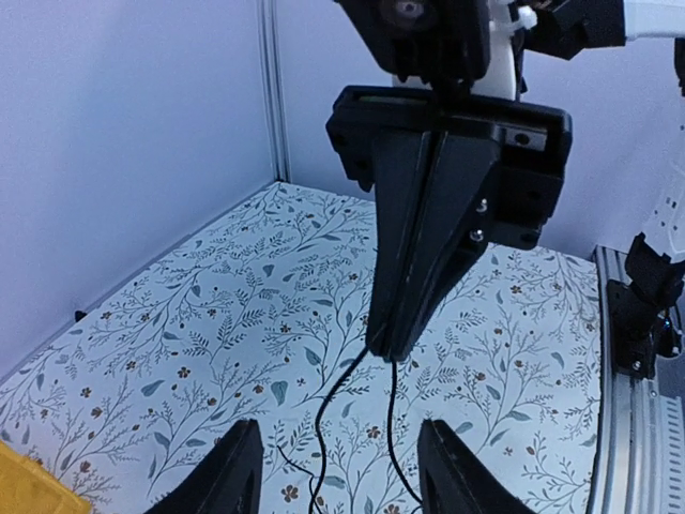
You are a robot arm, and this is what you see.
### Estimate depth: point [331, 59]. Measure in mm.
approximately 677 millimeters

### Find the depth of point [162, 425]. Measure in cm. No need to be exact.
approximately 34 centimeters

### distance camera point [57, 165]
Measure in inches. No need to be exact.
approximately 16 inches

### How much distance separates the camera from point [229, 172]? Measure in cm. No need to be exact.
approximately 75 centimeters

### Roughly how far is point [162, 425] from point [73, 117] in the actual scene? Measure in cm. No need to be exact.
approximately 44 centimeters

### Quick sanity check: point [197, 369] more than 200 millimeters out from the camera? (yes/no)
yes

